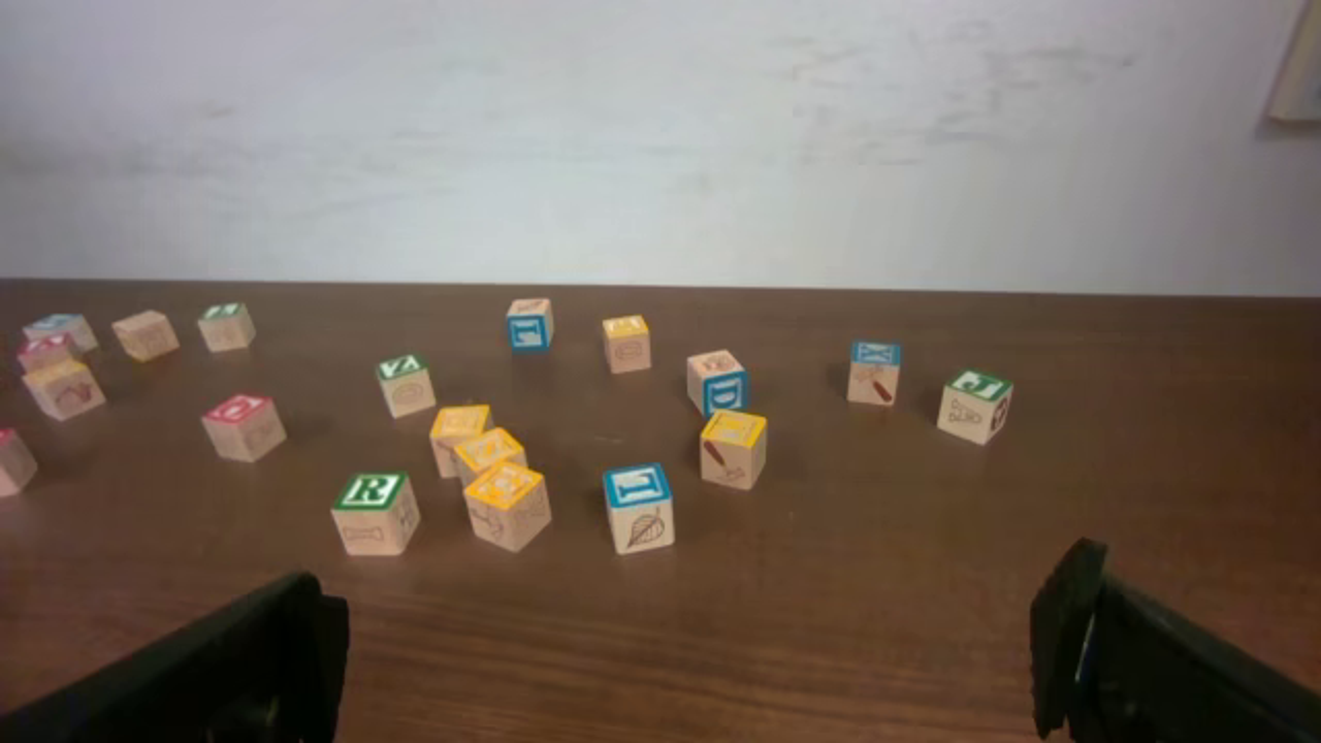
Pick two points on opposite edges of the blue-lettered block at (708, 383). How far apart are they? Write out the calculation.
True size ≈ 4.0 cm
Endpoints: (687, 388), (746, 376)
Size in pixels = √((746 - 687)² + (388 - 376)²) = 60 px
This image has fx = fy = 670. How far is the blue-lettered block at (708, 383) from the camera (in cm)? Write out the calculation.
Depth = focal length × true size / size in pixels = 670 × 4.0 / 60 = 44.7 cm
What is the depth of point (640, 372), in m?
0.504
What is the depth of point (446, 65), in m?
0.581
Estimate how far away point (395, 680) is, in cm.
28.2
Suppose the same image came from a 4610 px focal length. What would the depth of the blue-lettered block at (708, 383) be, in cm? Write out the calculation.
Depth = focal length × true size / size in pixels = 4610 × 4.0 / 60 = 307.3 cm
